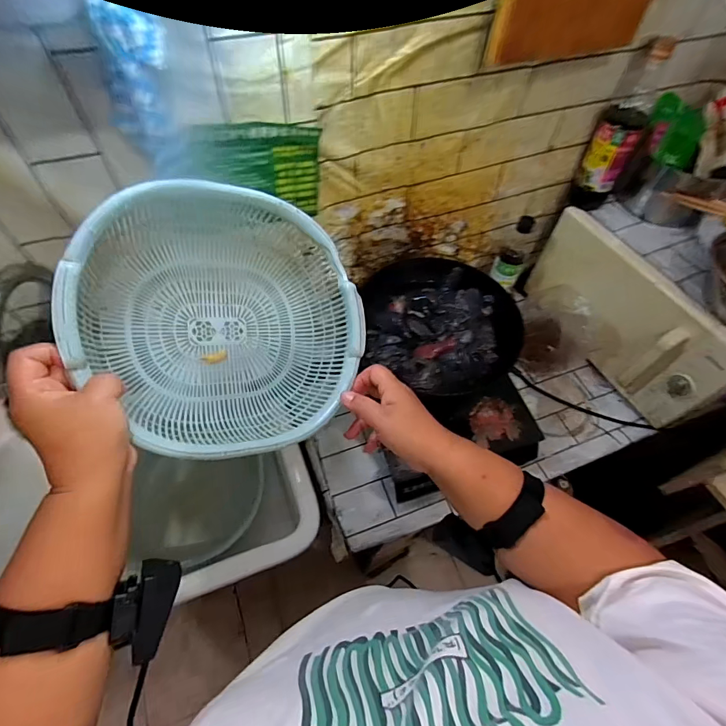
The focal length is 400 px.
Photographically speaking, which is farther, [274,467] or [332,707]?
[274,467]

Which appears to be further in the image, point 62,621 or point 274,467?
point 274,467

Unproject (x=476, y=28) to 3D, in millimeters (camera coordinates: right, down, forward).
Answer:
(143, -423, 503)

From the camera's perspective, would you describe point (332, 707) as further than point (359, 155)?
No

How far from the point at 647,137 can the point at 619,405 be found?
497mm

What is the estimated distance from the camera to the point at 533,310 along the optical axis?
0.86 metres

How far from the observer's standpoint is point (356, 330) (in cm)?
46.4

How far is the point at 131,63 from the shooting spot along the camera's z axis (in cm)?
36.9

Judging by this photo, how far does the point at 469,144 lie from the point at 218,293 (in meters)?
0.47

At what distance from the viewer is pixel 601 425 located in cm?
77.3

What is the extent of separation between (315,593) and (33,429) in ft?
3.74

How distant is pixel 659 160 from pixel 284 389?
0.76 meters

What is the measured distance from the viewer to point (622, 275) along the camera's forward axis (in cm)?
73.7

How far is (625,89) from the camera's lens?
0.67 meters

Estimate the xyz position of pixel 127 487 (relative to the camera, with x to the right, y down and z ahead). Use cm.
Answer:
(-19.4, 10.3, 32.8)

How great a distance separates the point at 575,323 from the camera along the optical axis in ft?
2.52

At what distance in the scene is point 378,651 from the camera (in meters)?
0.33

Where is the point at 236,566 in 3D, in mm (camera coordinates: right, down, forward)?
(-188, 300, 589)

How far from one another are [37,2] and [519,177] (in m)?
0.70

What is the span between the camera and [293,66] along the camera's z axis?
0.47 m

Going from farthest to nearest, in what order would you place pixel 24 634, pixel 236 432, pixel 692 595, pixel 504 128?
pixel 504 128 → pixel 236 432 → pixel 692 595 → pixel 24 634

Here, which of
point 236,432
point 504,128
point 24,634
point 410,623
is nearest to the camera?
point 24,634

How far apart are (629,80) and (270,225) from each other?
0.65 m
